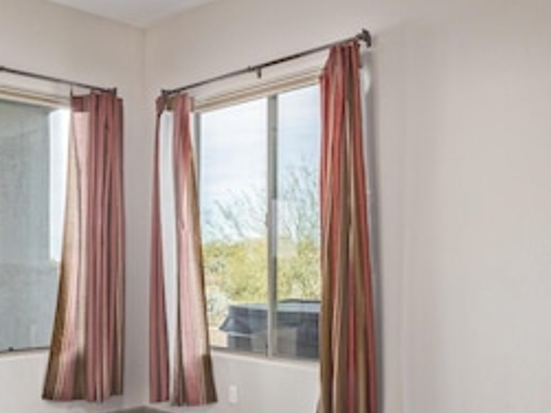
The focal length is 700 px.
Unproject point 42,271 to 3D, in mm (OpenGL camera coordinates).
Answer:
(-1600, -445, -4604)

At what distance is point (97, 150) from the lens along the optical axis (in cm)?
477

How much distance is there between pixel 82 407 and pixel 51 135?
1909 millimetres

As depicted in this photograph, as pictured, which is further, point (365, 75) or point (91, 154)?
point (91, 154)

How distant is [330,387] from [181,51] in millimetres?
2624

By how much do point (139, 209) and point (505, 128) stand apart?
2709 mm

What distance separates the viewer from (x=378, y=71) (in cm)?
387

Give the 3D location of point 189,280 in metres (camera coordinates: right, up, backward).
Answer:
(-0.59, -0.50, -4.62)

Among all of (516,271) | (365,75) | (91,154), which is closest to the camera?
(516,271)

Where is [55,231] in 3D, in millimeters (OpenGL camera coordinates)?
(-1526, -178, -4686)

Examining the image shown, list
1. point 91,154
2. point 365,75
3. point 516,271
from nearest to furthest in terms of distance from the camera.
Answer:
point 516,271
point 365,75
point 91,154

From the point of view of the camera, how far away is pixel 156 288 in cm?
480

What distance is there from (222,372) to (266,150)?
4.87 feet

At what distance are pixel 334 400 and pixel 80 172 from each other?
229 centimetres

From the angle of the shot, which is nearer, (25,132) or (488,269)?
(488,269)

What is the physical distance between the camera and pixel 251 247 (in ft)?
15.1

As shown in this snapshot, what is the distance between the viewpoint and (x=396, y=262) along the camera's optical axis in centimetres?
371

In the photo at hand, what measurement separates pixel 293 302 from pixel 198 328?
701 millimetres

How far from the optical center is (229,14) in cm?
472

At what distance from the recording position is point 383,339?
12.2 feet

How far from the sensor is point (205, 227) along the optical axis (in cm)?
488

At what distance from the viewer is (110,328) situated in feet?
15.5
